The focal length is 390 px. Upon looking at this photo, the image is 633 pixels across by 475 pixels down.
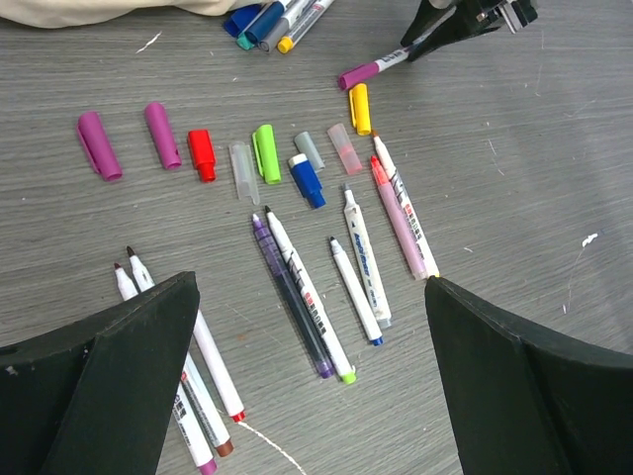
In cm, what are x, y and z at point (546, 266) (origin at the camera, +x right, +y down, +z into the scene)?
(22.3, 2.7, 37.2)

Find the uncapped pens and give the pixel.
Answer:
(310, 296)

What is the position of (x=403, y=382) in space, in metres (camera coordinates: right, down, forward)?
(0.064, 0.106, 0.287)

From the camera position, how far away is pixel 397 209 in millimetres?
306

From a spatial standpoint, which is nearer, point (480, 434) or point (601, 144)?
point (480, 434)

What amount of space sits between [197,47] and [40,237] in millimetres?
167

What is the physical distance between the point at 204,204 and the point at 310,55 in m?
0.157

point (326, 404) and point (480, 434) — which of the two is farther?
point (326, 404)

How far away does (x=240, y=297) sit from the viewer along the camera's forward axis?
254 millimetres

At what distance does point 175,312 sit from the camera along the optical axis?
125mm

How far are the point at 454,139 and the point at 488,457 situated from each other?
1.032ft

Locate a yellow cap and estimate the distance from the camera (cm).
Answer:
(360, 108), 31.4 cm

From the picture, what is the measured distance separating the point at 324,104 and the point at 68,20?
178 mm

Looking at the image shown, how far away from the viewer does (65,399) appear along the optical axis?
0.231ft

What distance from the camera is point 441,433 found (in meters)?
0.290

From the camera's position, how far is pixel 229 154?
271mm

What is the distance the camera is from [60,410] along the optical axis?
0.226ft

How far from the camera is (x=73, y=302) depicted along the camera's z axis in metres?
0.217

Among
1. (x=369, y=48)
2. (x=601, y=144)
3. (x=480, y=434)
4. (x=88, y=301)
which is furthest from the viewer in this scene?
(x=601, y=144)
